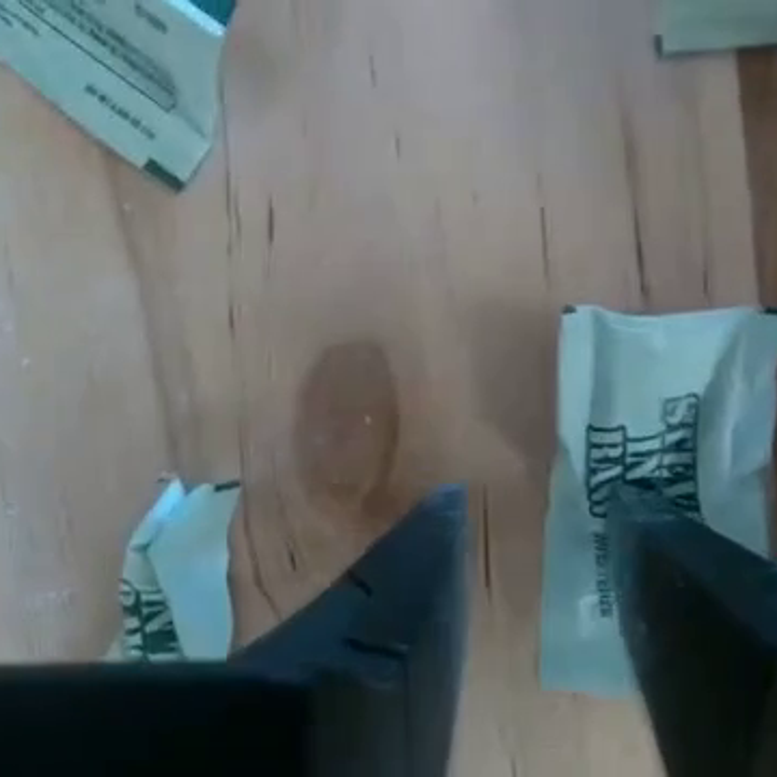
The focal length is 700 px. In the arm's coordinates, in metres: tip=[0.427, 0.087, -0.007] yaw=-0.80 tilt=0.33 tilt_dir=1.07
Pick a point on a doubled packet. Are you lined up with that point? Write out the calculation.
Doubled packet: at (668, 376)
Spot straight below the gripper: (546, 510)
Error right in the picture ≈ 0.017 m
Error up in the picture ≈ 0.021 m
Picture right, in the arm's axes = (cos(yaw), sin(yaw)) = (cos(-0.80), sin(-0.80)) = (0.697, -0.717)
Picture up, in the arm's axes = (-sin(yaw), cos(yaw)) = (0.717, 0.697)
Move = error right * picture right + error up * picture up = 0.017 * (0.697, -0.717) + 0.021 * (0.717, 0.697) = (0.027, 0.002) m
New position = tip + move = (0.427, 0.087) + (0.027, 0.002) = (0.454, 0.089) m
Length of the move = sqrt(0.027^2 + 0.002^2) = 0.027 m
Lined up (within 0.02 m)? 0.027 >= 0.02, so no
